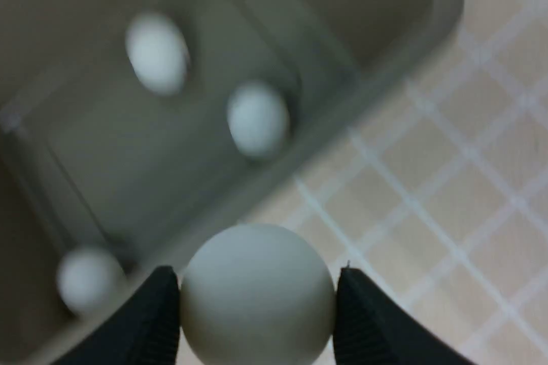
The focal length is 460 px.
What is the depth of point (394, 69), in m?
0.215
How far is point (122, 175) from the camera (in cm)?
32.4
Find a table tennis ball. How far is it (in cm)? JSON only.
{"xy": [257, 302], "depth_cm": 10.0}
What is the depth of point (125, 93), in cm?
33.5
